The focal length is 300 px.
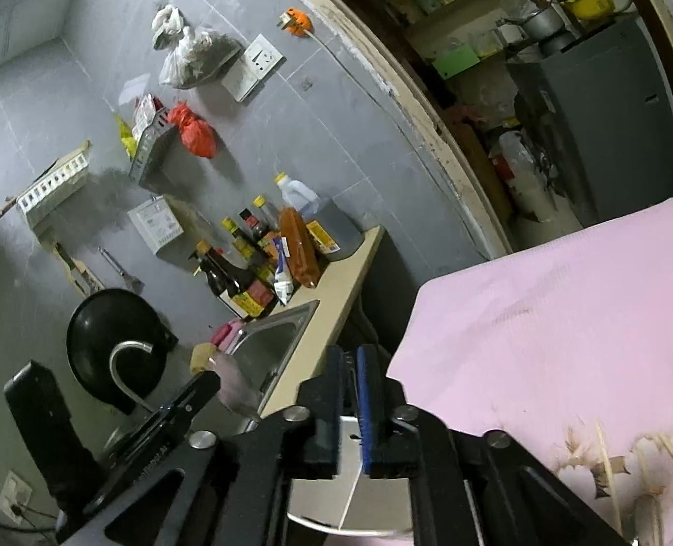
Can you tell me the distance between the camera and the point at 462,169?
1.928ft

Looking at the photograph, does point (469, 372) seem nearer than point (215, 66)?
Yes

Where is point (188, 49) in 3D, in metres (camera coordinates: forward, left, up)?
(0.473, 0.332, 0.497)

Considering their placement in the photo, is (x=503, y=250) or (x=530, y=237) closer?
(x=503, y=250)

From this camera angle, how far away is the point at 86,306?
569mm

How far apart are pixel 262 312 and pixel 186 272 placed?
306 millimetres

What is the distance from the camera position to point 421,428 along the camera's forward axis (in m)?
0.07

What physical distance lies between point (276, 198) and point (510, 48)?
1503mm

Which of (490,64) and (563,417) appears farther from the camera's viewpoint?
(490,64)

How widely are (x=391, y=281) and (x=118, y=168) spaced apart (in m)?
0.97

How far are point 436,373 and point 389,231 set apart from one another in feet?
1.64

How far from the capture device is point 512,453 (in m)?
0.06

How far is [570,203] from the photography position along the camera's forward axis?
120.0 centimetres

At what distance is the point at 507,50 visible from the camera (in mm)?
1093

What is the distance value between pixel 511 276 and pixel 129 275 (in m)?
0.92

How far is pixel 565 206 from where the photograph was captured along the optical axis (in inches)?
50.87

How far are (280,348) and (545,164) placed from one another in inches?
59.51

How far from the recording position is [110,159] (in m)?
0.75

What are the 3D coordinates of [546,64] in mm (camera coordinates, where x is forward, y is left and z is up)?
(549, -597, 608)

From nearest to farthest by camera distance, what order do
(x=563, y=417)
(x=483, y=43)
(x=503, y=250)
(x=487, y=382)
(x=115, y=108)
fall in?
(x=563, y=417) < (x=487, y=382) < (x=503, y=250) < (x=115, y=108) < (x=483, y=43)

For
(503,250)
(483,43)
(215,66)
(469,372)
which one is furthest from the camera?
(483,43)

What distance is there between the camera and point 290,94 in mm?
587

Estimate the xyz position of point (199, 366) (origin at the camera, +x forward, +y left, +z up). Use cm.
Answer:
(73.5, 37.5, -25.4)
